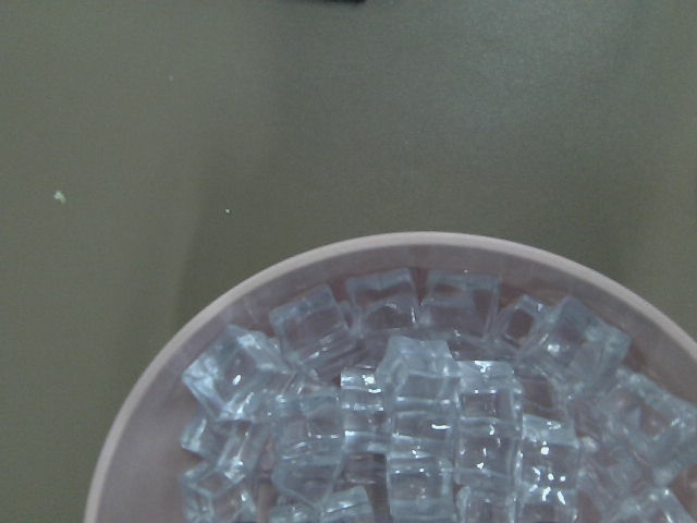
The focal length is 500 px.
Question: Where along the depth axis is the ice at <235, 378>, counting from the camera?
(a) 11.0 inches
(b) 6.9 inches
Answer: b

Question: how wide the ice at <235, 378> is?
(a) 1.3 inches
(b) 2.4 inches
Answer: a

